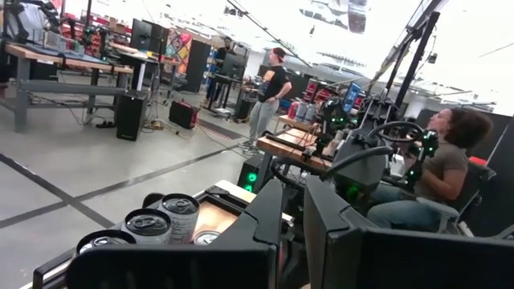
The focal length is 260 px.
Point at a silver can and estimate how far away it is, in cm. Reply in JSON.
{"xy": [147, 225], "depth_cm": 30.7}
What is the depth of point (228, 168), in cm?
351.0
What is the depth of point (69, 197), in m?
2.030
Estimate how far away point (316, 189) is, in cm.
9.3
